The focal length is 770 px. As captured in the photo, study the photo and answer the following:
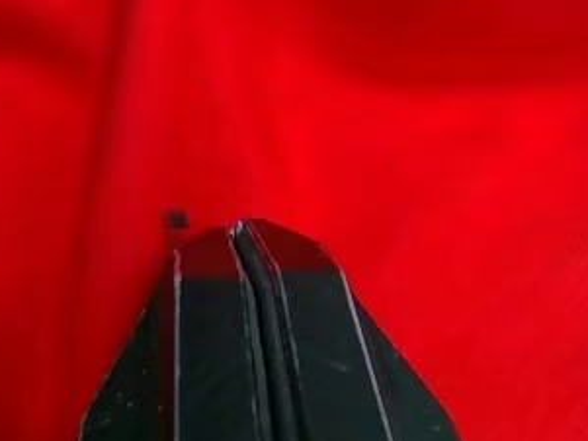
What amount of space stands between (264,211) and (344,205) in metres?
0.012

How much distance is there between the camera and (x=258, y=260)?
7.6cm

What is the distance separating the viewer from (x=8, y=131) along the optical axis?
0.343ft

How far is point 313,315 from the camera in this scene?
0.069 metres

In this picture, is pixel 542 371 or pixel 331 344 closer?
pixel 331 344

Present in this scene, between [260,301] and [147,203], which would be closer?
[260,301]

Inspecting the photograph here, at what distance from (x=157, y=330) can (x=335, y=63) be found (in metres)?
0.062

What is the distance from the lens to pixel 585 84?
0.386ft

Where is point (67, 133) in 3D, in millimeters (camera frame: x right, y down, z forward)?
(-32, -12, 105)

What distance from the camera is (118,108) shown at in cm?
10.4

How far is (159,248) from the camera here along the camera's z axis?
0.306 feet

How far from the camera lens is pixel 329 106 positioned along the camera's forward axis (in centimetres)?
11.4

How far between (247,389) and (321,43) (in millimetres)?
69

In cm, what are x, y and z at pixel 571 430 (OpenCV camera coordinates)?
(3.1, 2.4, 9.0)

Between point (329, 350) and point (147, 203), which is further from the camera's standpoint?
point (147, 203)

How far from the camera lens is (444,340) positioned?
95mm

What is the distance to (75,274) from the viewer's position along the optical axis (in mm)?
92

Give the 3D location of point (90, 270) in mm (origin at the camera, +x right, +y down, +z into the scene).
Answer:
(-25, 6, 92)

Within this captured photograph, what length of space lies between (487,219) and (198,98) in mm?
43

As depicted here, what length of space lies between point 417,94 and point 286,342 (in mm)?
61
